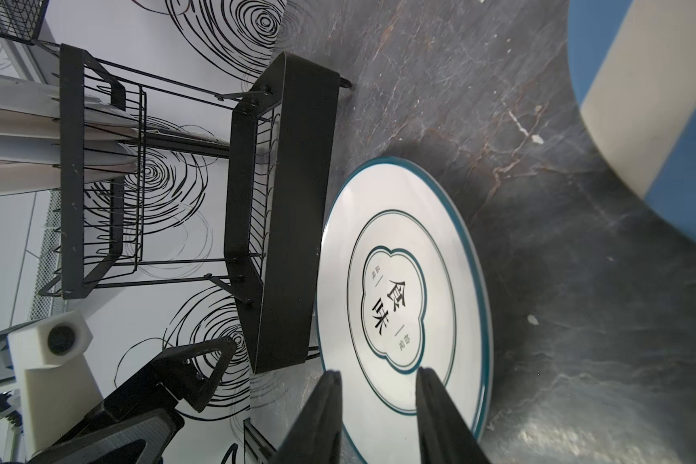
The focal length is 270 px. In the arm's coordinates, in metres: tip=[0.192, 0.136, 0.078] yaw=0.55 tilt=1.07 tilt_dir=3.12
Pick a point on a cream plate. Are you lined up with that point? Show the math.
Cream plate: at (403, 313)
Spot straight below the gripper: (476, 346)
Error right in the image: about -0.067 m
Error up in the image: about -0.002 m
Image right, in the arm's axes = (cos(yaw), sin(yaw)) = (cos(0.55), sin(0.55)) = (0.853, 0.523)
Image up, in the arm's axes = (-sin(yaw), cos(yaw)) = (-0.523, 0.853)
Move = error right * image right + error up * image up = -0.067 * (0.853, 0.523) + (-0.002) * (-0.523, 0.853) = (-0.056, -0.037) m
New position = tip + move = (0.192, 0.136) + (-0.056, -0.037) = (0.136, 0.099) m
Length of the move = sqrt((-0.056)^2 + (-0.037)^2) = 0.067 m
Lined up (within 0.02 m)? 0.067 >= 0.02, so no
